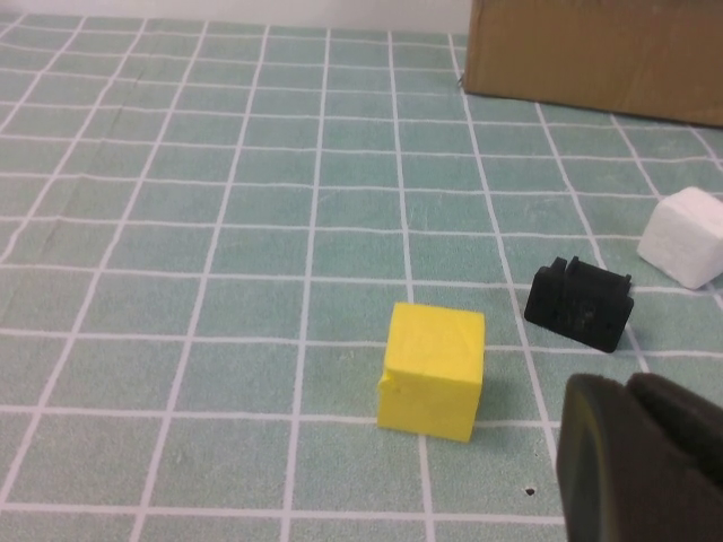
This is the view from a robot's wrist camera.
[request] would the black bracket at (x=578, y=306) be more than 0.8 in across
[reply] Yes
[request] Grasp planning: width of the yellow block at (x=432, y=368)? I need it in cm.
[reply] 3.5 cm
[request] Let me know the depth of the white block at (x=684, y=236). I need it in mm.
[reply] 319 mm
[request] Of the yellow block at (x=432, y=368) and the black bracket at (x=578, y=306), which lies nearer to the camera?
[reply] The yellow block
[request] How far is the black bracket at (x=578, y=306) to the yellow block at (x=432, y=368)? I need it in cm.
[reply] 8.7 cm
